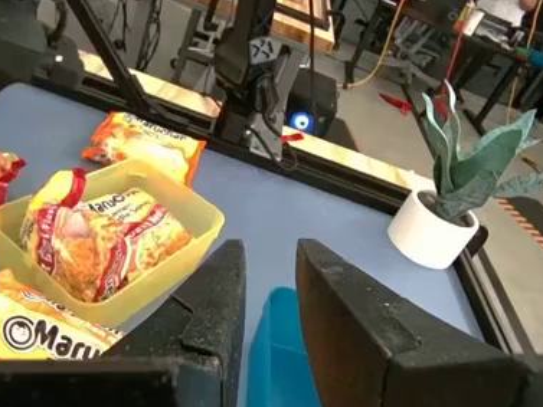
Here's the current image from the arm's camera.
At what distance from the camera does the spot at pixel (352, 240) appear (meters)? 0.645 meters.
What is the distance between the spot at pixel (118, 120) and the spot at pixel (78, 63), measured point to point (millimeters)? 175 millimeters.
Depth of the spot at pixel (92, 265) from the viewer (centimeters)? 32.0 centimeters.
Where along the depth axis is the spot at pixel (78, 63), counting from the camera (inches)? 17.4 inches.
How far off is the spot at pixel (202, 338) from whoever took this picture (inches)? 2.5 inches.
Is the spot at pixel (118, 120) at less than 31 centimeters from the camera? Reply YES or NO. NO.
